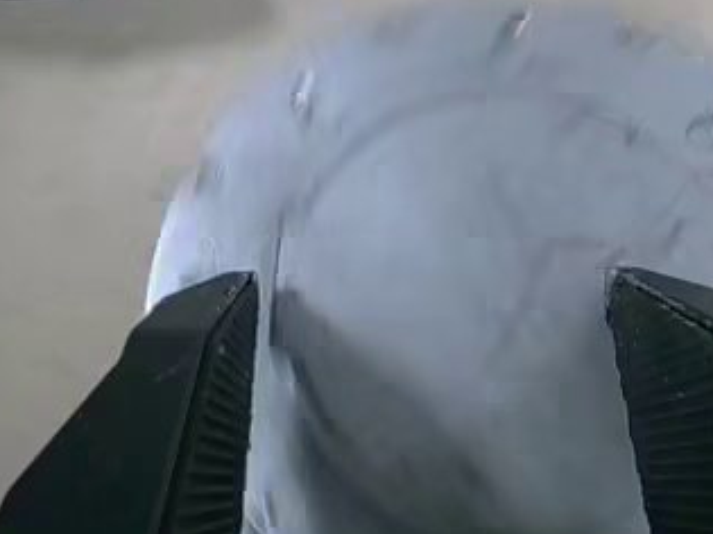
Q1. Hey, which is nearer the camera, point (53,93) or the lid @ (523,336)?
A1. lid @ (523,336)

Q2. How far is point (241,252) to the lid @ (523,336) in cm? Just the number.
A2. 3.5

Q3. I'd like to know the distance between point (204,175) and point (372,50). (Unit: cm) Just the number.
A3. 2.8

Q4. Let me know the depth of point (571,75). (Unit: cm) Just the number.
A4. 11.4

